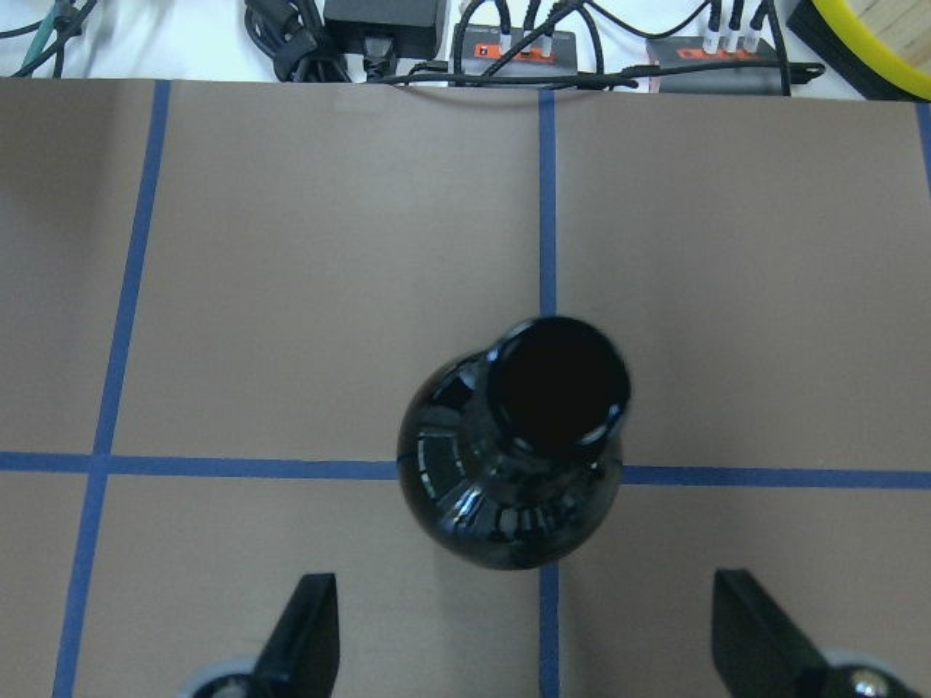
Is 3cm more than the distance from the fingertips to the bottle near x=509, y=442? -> No.
